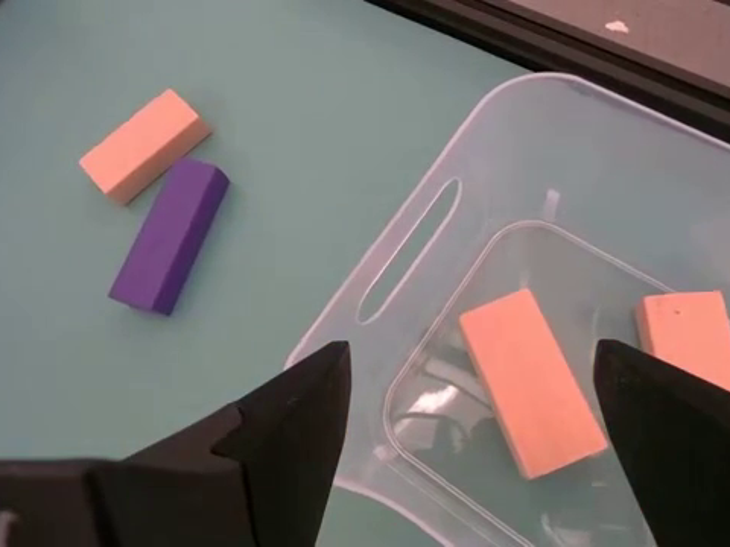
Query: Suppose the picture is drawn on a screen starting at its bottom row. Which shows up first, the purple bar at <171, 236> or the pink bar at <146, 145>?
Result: the purple bar
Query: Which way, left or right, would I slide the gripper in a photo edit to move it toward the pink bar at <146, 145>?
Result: left
